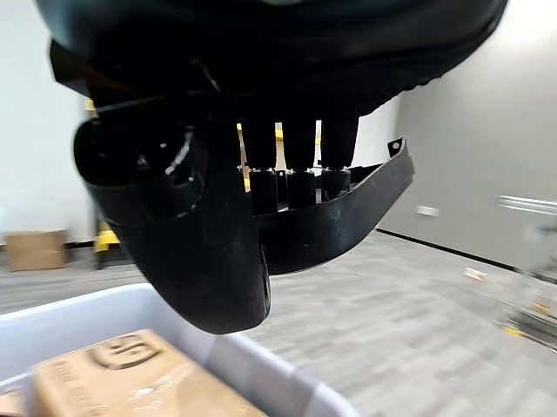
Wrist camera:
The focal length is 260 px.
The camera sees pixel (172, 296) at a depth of 6.6 cm.
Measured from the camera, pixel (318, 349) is 103.6 cm away.
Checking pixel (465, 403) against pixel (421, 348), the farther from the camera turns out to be pixel (421, 348).
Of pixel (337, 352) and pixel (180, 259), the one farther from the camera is pixel (337, 352).
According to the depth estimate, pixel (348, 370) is 95.9 cm from the camera.
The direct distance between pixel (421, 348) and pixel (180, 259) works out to 133.8 cm.
